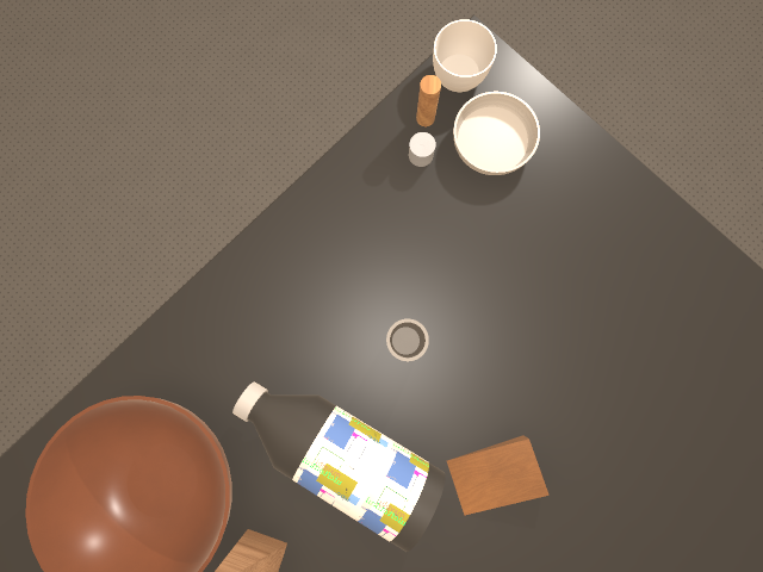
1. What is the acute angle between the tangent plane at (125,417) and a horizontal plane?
54 deg
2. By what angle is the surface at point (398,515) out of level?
9 deg
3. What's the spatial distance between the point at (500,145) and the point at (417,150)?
8.3 cm
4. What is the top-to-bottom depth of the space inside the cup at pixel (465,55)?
3.7 cm
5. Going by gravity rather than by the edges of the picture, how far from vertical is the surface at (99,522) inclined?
44 deg
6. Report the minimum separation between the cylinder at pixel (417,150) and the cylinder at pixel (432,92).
1.7 cm
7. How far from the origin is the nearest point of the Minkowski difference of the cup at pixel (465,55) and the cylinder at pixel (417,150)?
5.2 cm
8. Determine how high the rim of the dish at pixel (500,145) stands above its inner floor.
1.6 cm
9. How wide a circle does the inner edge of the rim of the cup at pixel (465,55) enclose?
5.4 cm
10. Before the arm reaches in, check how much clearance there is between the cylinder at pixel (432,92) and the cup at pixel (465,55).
1.9 cm
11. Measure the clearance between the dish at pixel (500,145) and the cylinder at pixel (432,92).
2.0 cm
